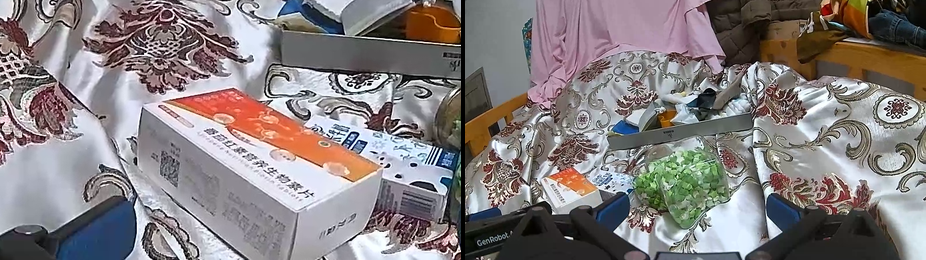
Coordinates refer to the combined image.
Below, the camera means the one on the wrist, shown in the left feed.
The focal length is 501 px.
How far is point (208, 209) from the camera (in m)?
0.260
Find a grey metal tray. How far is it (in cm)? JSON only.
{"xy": [452, 61], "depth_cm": 45.8}
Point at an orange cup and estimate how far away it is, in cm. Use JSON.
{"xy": [432, 24], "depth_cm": 49.3}
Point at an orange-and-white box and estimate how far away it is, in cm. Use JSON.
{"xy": [258, 168], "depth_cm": 25.1}
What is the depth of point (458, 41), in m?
0.469
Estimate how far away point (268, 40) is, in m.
0.528
